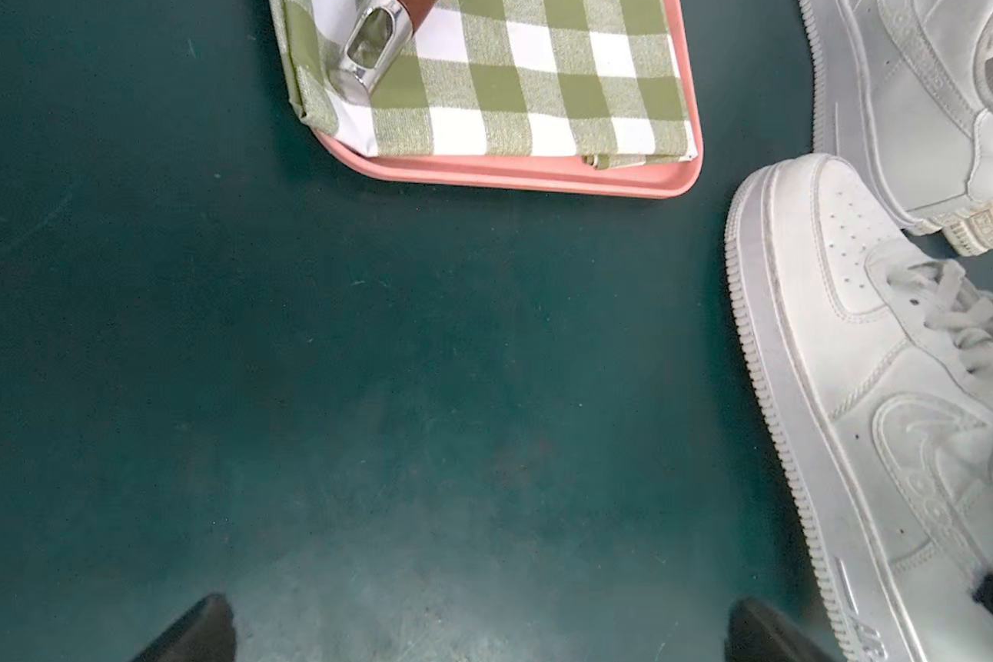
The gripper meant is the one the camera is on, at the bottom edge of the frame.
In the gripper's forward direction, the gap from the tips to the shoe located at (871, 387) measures 15.8 cm.
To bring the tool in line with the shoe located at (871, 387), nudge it right.
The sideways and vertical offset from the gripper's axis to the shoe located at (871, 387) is 19.2 cm to the right and 4.6 cm down.
